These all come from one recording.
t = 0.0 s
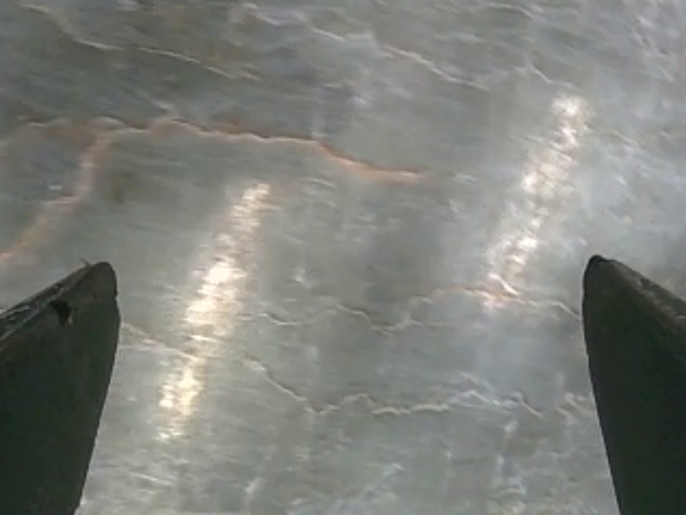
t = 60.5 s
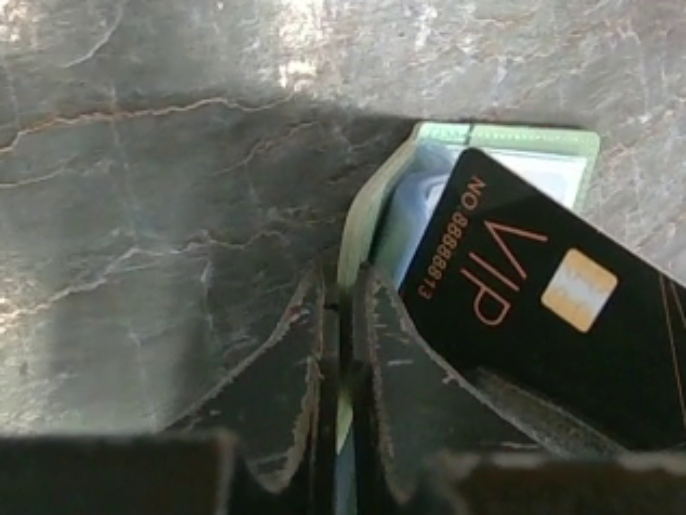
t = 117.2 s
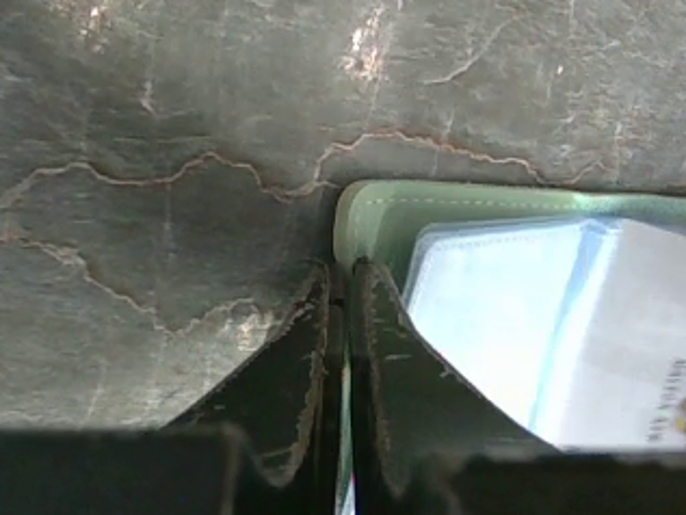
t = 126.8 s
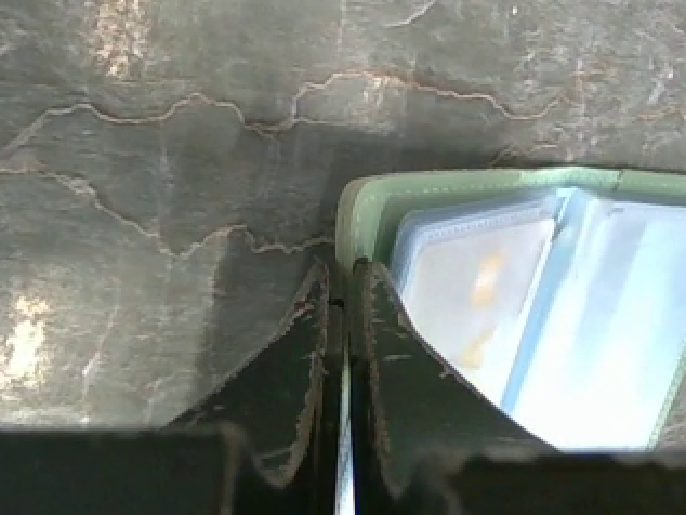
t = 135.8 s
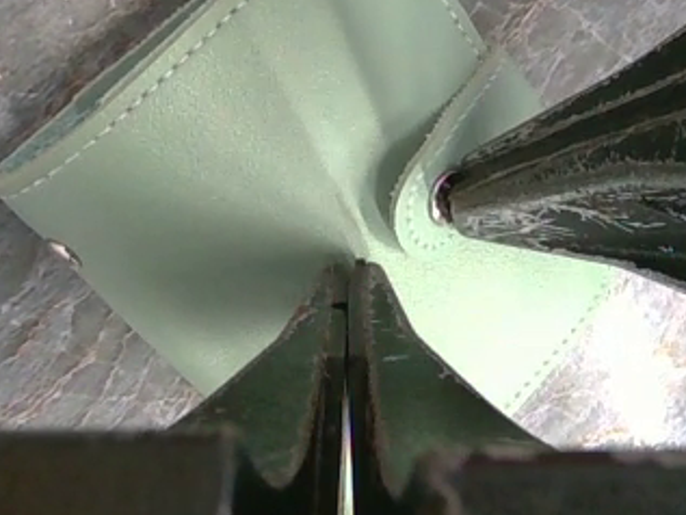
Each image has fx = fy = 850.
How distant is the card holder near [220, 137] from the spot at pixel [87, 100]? Roughly 0.8 inches in a straight line.
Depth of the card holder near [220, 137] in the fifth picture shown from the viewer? Close to 5.2 inches.
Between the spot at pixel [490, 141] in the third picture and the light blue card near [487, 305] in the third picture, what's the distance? approx 1.4 inches
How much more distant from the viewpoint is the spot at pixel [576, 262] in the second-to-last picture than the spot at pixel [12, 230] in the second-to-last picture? Around 2.3 inches, I think.
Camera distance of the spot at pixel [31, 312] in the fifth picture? Somewhere near 5.6 inches.
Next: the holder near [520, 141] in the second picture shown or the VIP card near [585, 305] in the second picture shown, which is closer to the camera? That would be the VIP card.
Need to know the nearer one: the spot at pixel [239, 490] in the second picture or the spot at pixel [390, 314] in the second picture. It looks like the spot at pixel [239, 490] in the second picture is nearer.
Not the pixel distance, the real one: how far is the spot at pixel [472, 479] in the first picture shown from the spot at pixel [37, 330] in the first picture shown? About 6.8 inches, straight-line.
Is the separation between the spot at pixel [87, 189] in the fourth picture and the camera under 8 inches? yep
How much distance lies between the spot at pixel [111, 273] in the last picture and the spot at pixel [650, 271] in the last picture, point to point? Roughly 3.4 inches in a straight line.
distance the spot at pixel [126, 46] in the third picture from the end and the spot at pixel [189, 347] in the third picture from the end They're about 2.1 inches apart.
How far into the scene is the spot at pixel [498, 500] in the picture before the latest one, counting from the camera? Looks like 1.3 inches.
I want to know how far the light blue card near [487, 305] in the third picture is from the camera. Approximately 6.9 inches.
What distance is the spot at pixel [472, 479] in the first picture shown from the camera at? 10.2 inches from the camera.
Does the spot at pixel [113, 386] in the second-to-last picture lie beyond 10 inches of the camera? nope
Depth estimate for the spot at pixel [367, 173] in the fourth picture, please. Looks like 6.9 inches.
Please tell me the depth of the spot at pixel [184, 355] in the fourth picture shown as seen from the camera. Maybe 6.8 inches.
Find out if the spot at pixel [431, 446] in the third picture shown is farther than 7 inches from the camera nope
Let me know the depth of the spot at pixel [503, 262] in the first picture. The depth is 9.1 inches.
